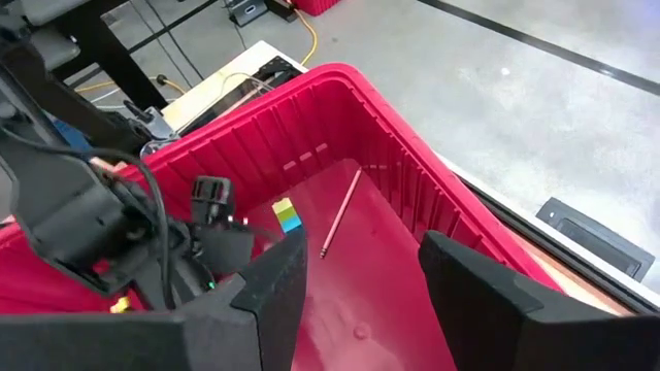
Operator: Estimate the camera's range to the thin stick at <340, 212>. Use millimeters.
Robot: ~527 mm
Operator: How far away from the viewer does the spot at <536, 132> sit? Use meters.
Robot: ~1.533 m
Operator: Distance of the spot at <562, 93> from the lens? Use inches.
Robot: ~63.8 in
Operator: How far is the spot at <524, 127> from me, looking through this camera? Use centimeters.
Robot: ~155.6 cm
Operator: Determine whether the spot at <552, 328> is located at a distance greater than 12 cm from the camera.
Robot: No
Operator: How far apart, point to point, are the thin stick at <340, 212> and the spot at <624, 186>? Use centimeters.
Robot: ~142.0 cm
